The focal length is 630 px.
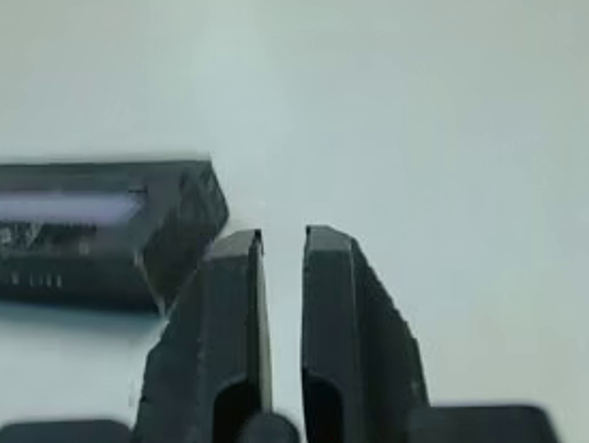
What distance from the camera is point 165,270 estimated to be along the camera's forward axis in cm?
20.7

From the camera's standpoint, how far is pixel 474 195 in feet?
0.702

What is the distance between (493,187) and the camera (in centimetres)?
21.5

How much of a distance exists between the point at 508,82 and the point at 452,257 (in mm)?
106

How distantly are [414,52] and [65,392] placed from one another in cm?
21.9

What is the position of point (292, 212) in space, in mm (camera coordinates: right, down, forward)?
(-1, -3, 232)

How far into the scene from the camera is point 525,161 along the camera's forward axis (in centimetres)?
22.2

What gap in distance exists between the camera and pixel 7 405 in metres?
0.188

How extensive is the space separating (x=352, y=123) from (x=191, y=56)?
0.477 feet

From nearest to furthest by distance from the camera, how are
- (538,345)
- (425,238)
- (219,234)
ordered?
(538,345) < (425,238) < (219,234)

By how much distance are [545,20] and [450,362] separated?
0.663 ft

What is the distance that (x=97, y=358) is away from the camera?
19.5cm

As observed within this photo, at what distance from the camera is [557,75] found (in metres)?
0.261

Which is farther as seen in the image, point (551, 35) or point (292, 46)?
point (292, 46)

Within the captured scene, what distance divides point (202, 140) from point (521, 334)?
0.580 feet

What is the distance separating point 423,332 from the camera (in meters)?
0.173

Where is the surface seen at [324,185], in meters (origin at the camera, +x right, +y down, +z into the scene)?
(0.011, -0.014, 0.240)

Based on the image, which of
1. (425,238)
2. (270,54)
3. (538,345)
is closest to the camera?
(538,345)

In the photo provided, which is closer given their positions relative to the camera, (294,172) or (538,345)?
(538,345)

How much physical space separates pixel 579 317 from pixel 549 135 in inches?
3.44

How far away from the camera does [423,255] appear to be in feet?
0.647

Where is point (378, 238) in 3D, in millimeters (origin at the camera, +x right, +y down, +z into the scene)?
(27, 6, 209)

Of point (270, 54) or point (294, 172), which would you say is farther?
point (270, 54)
